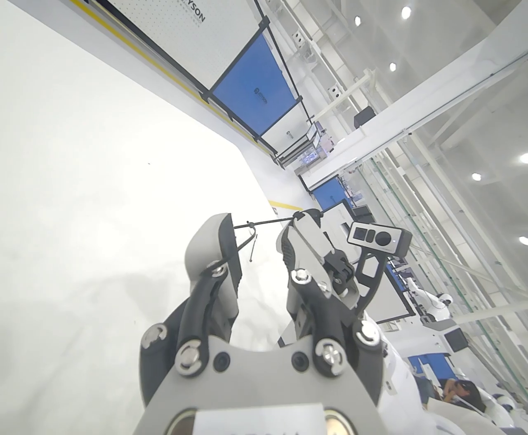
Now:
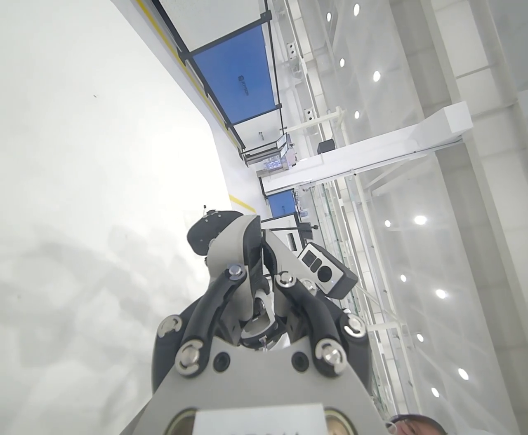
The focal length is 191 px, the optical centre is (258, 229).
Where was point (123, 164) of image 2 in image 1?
[175, 206]
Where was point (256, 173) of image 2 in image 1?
[294, 172]
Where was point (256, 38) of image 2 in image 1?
[261, 47]
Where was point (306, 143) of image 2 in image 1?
[340, 123]
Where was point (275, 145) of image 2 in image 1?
[306, 138]
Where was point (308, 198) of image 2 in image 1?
[358, 179]
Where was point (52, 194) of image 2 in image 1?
[131, 244]
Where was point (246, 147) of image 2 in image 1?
[278, 151]
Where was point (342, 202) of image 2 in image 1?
[403, 171]
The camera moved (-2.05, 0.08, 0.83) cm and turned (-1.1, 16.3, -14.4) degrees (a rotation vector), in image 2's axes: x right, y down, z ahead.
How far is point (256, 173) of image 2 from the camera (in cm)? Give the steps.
Same point in image 1: (294, 172)
Lens distortion: small
Without the rotation = (294, 172) rotated by (1.1, -16.3, 14.4) degrees = (253, 173)
Shift in x = 253 - 256 = -3 px, too small to triangulate
Estimated depth: about 429.0 cm
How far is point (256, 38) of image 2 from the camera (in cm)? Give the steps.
Same point in image 1: (261, 47)
Lens distortion: too large to triangulate
Estimated depth: about 179.4 cm
